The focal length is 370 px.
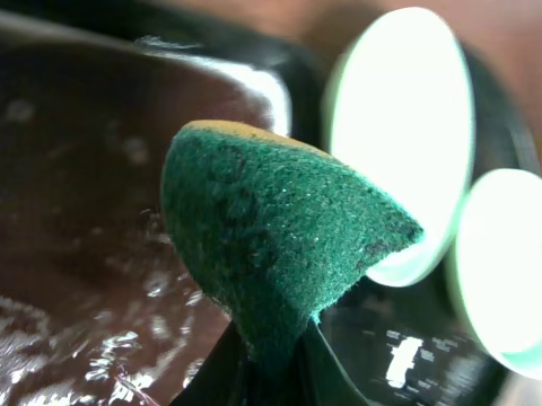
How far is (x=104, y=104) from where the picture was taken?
0.169m

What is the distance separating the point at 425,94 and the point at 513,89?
24.6 centimetres

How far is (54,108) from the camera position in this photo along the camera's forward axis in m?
0.158

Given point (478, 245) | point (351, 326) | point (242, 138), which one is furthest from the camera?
point (478, 245)

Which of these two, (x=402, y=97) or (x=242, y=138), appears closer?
(x=242, y=138)

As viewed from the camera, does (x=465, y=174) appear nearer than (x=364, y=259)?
No

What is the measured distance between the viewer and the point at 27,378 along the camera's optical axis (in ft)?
0.495

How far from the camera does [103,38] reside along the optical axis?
0.546 ft

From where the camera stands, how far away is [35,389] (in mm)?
153

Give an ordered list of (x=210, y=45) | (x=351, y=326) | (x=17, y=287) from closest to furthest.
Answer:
(x=17, y=287)
(x=210, y=45)
(x=351, y=326)

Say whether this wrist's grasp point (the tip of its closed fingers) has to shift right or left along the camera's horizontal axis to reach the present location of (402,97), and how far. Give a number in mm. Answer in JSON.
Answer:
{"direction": "right", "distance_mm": 98}

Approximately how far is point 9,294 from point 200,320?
3.48 inches

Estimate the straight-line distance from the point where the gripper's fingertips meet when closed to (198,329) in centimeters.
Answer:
11.4

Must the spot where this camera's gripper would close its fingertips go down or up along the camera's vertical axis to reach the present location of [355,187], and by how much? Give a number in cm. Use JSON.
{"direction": "up", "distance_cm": 3.7}

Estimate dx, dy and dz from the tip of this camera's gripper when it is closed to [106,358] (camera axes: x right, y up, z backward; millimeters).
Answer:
(-76, -38, -74)

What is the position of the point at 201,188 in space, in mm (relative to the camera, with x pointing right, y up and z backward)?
(-15, 3, -80)

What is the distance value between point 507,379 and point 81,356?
0.465 m

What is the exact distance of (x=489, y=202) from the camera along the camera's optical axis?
35.7cm

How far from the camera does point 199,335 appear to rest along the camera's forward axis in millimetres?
197

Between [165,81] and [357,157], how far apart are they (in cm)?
13.1

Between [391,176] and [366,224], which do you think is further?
[391,176]

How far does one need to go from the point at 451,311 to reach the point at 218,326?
247 millimetres

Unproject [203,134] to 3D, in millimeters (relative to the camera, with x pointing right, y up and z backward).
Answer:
(-15, 16, -84)

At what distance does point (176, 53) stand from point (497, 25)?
0.408 metres

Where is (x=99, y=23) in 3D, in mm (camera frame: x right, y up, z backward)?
(-75, 79, -159)

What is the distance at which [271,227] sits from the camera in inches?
2.99

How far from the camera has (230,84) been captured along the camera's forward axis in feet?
0.676
